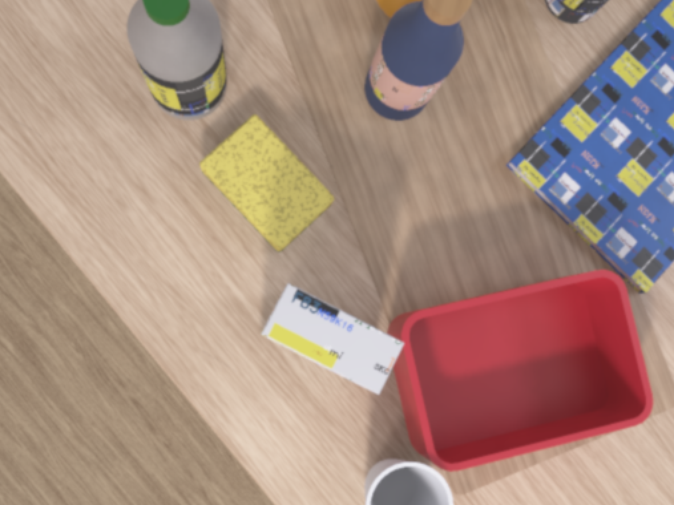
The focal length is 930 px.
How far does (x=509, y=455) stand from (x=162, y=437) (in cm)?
102.0

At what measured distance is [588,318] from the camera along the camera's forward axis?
825 mm

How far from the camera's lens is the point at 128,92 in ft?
2.66

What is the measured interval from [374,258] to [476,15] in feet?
0.80

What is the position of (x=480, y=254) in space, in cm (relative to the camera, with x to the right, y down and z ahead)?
(12.8, 0.2, 82.4)

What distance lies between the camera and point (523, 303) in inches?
32.31

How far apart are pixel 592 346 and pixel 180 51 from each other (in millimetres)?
440

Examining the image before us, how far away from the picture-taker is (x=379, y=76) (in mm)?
747

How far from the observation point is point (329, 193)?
2.576ft

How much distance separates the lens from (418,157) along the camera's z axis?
0.83 metres

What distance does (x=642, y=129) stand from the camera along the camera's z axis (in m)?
0.83

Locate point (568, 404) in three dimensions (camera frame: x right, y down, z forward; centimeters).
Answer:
(20.5, 13.5, 81.6)

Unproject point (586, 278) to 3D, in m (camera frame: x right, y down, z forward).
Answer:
(0.202, 0.021, 0.744)

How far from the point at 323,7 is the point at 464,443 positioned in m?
0.41

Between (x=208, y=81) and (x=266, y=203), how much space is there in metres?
0.12

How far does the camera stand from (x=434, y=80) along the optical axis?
701 mm

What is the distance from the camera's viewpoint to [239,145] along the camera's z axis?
0.78 meters
